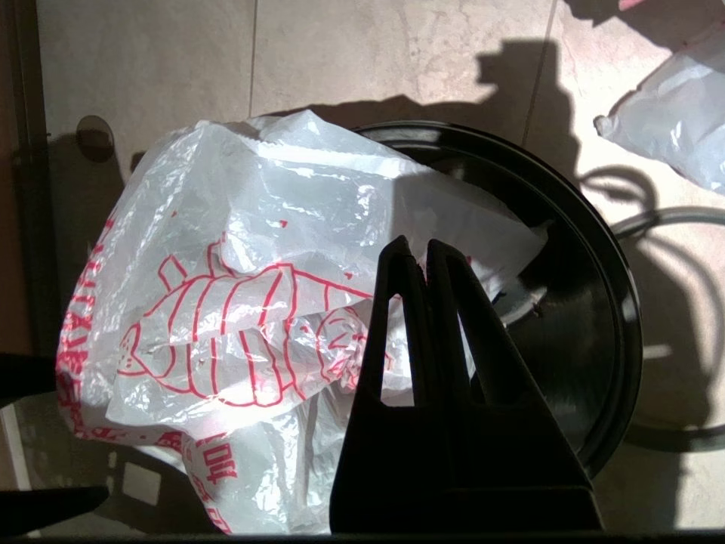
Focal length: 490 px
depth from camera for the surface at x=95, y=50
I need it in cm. It's 60 centimetres away.
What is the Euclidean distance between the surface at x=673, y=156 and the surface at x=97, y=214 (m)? Best guess: 0.69 metres.
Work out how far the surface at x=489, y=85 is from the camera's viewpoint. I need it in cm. Maybe 47 centimetres.
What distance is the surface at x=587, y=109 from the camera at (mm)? It's roughly 447 millimetres from the lens.
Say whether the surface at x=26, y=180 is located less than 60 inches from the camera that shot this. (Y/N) Y
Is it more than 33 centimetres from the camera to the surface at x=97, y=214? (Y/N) Y
